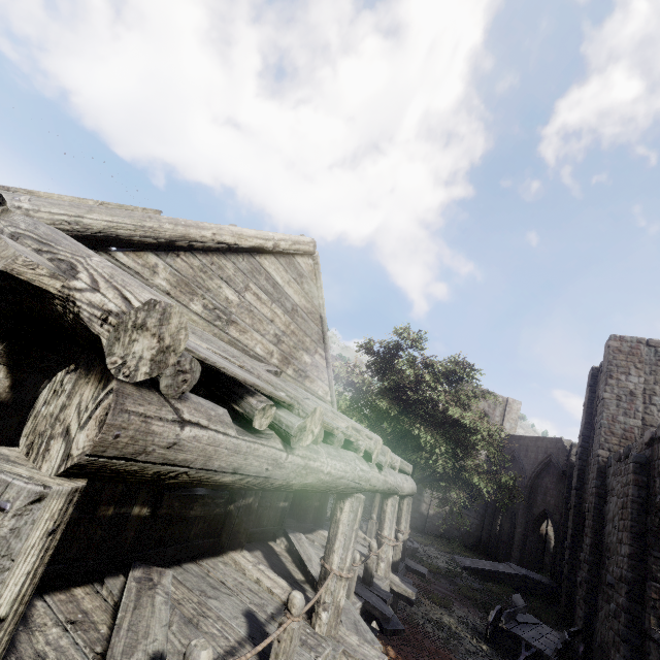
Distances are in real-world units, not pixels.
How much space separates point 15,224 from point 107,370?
1.91 m

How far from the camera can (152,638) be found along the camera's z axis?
3.06 metres

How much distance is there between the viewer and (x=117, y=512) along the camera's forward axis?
3.92m

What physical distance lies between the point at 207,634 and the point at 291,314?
512 centimetres

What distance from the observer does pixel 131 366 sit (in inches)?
64.7

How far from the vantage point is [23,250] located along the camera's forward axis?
72.1 inches

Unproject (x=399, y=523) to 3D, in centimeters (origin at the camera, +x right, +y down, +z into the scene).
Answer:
(218, 606, 1034)

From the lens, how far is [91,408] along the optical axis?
1.58 meters

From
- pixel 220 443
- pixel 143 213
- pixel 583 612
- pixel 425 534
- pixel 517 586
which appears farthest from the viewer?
pixel 425 534

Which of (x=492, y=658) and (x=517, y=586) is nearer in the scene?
(x=492, y=658)

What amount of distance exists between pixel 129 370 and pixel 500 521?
110 feet

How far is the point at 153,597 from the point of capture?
3.53m

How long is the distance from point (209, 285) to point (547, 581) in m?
26.8

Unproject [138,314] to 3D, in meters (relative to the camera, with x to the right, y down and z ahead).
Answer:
(-0.93, -0.08, 1.61)

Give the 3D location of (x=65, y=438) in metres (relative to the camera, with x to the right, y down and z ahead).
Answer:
(-1.23, 0.51, 1.54)

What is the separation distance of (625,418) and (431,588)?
11.5 meters

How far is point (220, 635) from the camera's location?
3.66 m

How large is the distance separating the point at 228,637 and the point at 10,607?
11.0ft

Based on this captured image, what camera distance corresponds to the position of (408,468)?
10805mm

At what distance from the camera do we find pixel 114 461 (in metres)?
1.59

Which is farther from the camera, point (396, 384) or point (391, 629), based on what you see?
point (396, 384)

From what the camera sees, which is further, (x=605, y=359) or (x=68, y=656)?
(x=605, y=359)

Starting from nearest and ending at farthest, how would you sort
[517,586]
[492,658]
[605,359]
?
[492,658] < [605,359] < [517,586]
